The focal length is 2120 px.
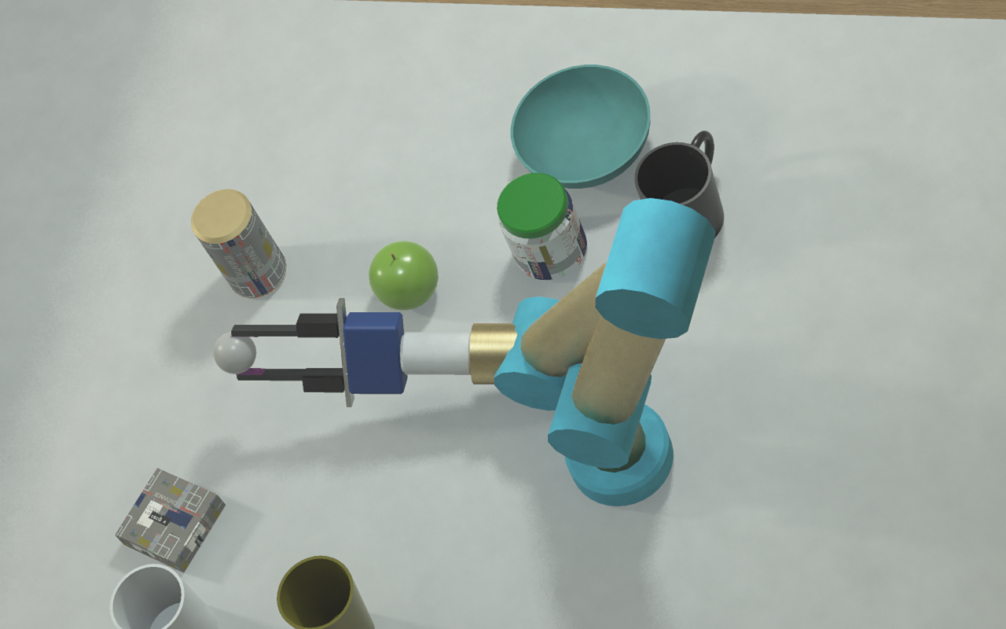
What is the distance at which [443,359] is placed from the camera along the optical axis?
2090 millimetres

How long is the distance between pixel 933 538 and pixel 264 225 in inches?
30.21

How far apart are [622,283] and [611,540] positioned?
44.5 centimetres

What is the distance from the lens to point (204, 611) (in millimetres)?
2068

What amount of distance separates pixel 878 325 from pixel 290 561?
62.7 cm

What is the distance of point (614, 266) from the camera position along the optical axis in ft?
5.535

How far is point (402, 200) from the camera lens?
230.2cm

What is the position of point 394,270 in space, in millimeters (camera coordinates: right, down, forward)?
(-111, -46, 2180)

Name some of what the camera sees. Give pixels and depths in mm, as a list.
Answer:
- bowl (581,125): 2290 mm
- box (170,520): 2141 mm

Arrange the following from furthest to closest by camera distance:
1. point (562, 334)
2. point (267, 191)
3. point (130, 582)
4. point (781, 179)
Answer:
point (267, 191) → point (781, 179) → point (130, 582) → point (562, 334)

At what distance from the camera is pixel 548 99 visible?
2.286 metres

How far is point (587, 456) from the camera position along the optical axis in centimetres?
198.9

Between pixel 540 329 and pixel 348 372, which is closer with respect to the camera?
pixel 540 329

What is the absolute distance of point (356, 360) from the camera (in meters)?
2.104

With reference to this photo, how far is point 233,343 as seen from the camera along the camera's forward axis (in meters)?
2.115

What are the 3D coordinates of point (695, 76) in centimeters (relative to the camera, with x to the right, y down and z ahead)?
(20.8, -25.6, 229.1)

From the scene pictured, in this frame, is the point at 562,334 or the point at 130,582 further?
the point at 130,582

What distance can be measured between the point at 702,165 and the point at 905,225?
0.213m
